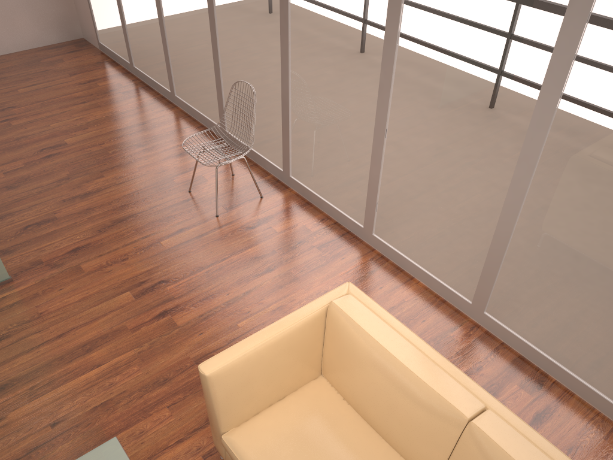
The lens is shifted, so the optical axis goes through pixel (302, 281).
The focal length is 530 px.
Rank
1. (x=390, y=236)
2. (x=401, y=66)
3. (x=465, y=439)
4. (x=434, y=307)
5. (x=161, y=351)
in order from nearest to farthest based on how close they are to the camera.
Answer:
(x=465, y=439) → (x=401, y=66) → (x=161, y=351) → (x=434, y=307) → (x=390, y=236)

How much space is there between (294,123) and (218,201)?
92 centimetres

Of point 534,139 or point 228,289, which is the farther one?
point 228,289

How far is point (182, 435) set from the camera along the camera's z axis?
9.35ft

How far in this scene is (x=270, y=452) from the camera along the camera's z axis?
7.61ft

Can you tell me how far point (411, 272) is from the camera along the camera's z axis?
3.77 metres

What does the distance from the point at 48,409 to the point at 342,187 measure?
97.4 inches

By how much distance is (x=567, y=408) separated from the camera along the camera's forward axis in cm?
300

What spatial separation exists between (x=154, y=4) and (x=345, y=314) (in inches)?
171

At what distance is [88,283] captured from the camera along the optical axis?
146 inches

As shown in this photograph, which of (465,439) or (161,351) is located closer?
(465,439)

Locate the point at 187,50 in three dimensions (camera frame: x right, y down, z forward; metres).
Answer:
(-1.10, -2.21, 5.05)

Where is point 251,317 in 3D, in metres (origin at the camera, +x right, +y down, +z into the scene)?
(-0.34, 0.24, 3.49)

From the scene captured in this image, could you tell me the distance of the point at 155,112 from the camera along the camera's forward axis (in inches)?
223

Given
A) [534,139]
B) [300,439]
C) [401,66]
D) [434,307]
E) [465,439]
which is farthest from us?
[434,307]

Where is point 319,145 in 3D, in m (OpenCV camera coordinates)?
(0.13, -1.03, 4.01)

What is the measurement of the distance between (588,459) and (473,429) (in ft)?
4.05

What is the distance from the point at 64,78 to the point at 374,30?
15.3ft

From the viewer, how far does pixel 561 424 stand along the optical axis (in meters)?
2.92

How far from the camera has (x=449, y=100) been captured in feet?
9.50

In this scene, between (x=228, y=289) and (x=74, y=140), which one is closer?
(x=228, y=289)

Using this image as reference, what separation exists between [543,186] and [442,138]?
66 cm

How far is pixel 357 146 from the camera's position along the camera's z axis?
12.1ft
